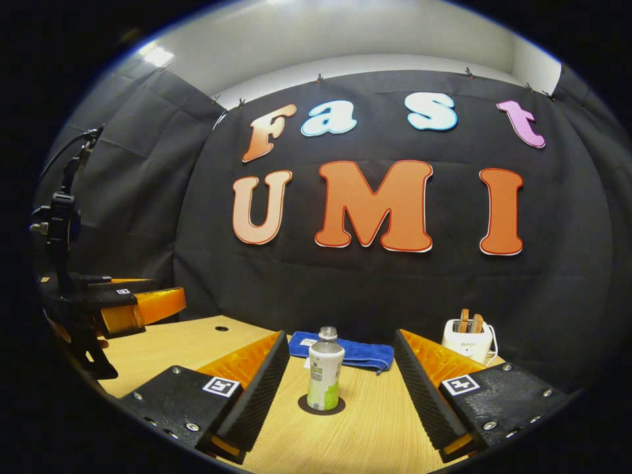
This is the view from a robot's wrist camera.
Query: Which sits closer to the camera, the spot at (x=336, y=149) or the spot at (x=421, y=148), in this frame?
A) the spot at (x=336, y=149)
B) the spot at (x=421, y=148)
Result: B) the spot at (x=421, y=148)
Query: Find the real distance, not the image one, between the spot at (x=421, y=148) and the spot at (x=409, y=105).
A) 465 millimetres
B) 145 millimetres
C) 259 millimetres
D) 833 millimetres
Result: C) 259 millimetres
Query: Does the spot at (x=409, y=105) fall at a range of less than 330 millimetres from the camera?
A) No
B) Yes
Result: A) No
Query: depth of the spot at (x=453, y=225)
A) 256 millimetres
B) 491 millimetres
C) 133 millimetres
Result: B) 491 millimetres
